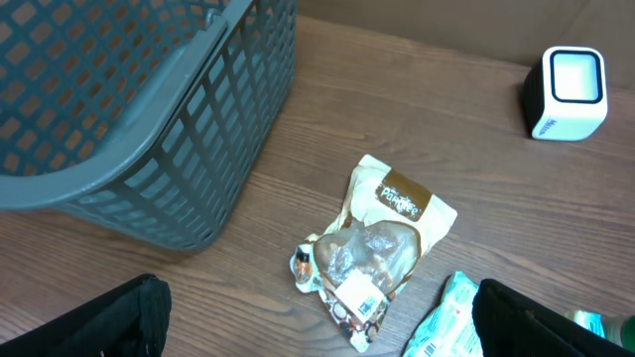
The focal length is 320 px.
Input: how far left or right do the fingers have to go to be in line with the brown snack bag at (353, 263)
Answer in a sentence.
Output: The off-center distance of the brown snack bag at (353, 263) from the gripper centerline is 4.2 cm right.
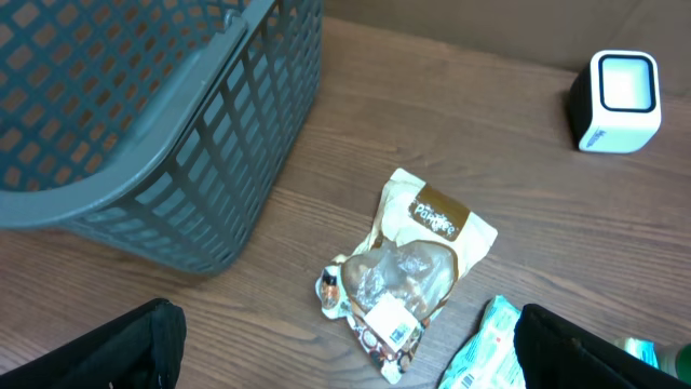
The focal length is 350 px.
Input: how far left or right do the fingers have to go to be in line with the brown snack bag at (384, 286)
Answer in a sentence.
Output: The off-center distance of the brown snack bag at (384, 286) from the gripper centerline is 4.2 cm right.
